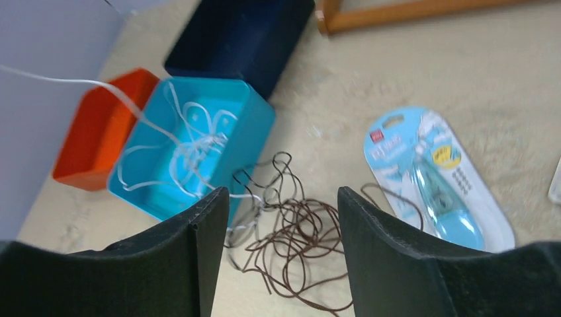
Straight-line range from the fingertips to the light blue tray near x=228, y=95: 11.1 inches.
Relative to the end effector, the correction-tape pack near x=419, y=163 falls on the right.
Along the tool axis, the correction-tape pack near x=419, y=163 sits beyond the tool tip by 2.9 inches.
